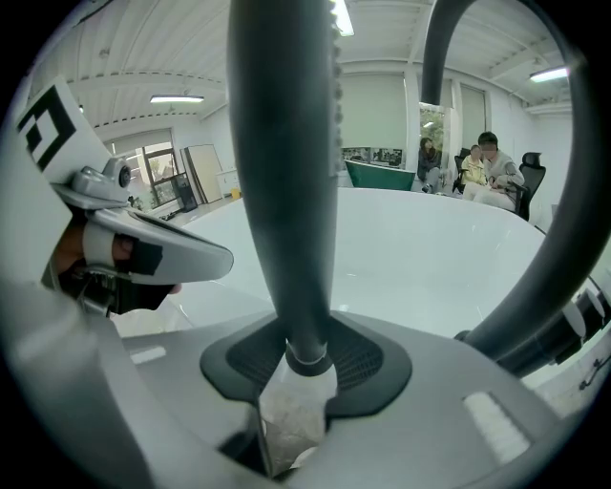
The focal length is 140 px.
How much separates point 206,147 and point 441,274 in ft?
17.253

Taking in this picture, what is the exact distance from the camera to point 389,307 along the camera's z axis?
1.866 feet

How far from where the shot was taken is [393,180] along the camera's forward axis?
193.7cm

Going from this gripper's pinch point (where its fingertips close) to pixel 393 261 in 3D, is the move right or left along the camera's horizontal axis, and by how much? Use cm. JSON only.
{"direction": "right", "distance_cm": 43.5}

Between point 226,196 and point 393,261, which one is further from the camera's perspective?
point 226,196

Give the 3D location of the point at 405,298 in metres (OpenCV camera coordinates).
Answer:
(0.458, 0.269, 0.586)

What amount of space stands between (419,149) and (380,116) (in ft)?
3.141

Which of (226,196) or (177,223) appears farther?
(226,196)

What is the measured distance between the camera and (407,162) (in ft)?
7.289

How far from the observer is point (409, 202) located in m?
0.559

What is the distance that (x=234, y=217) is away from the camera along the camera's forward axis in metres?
0.584

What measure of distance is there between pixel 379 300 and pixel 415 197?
500 millimetres

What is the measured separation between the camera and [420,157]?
2028mm

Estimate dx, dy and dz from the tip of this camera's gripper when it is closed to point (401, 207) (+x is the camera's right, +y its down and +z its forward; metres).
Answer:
(0.425, -0.208, 0.472)

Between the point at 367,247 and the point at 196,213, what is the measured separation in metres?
3.595

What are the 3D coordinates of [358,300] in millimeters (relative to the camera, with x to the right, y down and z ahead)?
(233, 275, 631)

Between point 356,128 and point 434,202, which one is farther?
point 356,128

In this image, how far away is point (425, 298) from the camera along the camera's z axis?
0.556 m

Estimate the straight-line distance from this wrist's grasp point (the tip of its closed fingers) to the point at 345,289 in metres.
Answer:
0.646

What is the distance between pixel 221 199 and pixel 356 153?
368.6 centimetres

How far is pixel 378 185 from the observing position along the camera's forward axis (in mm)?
2063

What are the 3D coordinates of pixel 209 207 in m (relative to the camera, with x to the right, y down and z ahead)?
(-2.384, -0.824, 3.009)

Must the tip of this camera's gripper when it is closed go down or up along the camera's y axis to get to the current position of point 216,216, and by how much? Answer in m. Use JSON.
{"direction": "up", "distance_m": 0.161}

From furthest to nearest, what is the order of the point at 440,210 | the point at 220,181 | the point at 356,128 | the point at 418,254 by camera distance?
1. the point at 220,181
2. the point at 356,128
3. the point at 418,254
4. the point at 440,210

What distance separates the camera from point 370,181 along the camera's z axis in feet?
6.817

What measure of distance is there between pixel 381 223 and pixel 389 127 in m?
2.780

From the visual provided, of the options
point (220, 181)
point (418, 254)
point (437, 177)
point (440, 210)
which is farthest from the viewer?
point (220, 181)
